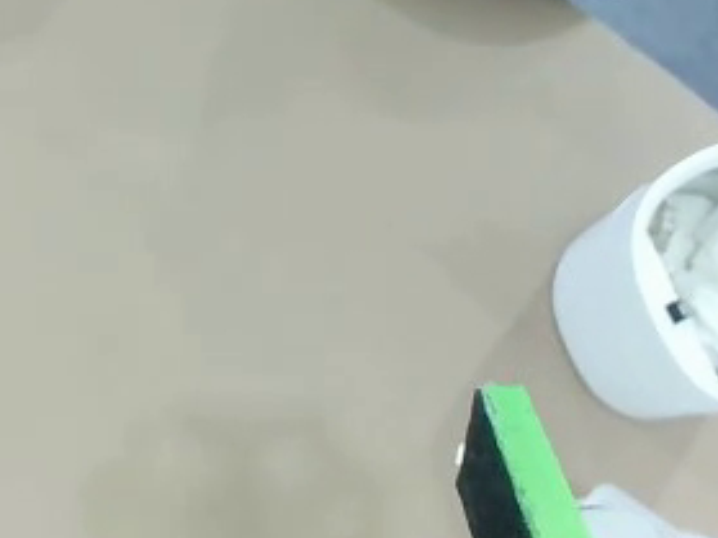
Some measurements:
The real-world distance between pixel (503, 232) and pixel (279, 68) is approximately 17.9 cm.
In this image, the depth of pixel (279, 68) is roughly 59.7 cm.
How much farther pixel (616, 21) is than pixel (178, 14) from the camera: 104.8 cm.
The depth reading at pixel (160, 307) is 55.9 cm.
